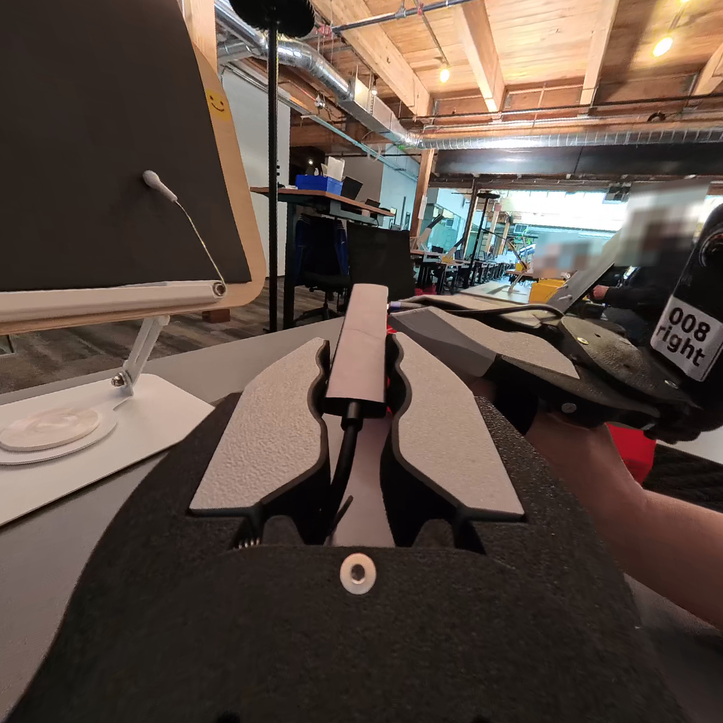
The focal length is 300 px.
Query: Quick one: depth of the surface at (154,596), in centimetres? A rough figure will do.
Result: 5 centimetres
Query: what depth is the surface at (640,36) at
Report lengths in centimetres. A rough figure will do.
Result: 345 centimetres
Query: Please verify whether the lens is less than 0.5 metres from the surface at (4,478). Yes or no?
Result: Yes
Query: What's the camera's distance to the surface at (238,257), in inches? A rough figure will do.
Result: 11 inches
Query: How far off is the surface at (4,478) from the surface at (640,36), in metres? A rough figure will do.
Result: 6.05 metres
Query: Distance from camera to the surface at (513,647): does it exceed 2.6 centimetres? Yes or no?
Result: Yes
